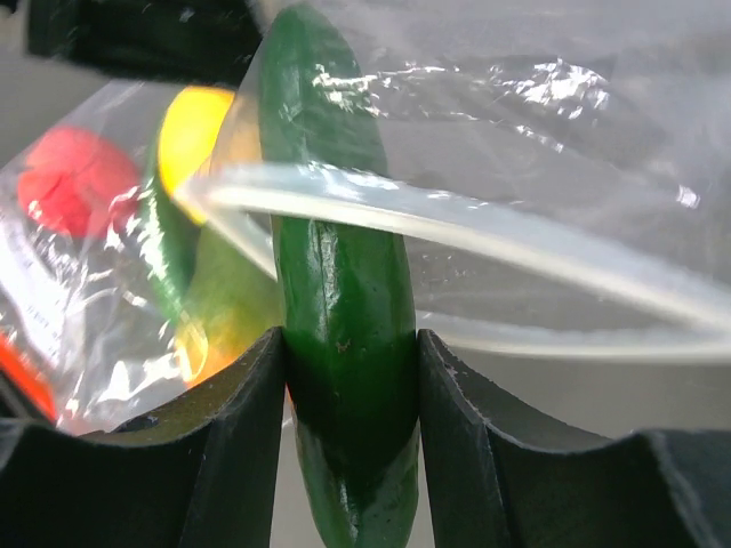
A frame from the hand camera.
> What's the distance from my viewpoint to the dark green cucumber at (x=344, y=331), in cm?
11.7 centimeters
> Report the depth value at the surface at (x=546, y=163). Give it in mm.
273 millimeters
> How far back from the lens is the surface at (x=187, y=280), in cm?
25.9 centimeters
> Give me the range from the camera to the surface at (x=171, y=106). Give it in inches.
10.4 inches
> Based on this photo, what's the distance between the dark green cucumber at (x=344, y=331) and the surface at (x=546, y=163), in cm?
21.2 centimeters
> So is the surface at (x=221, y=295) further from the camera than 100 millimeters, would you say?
yes
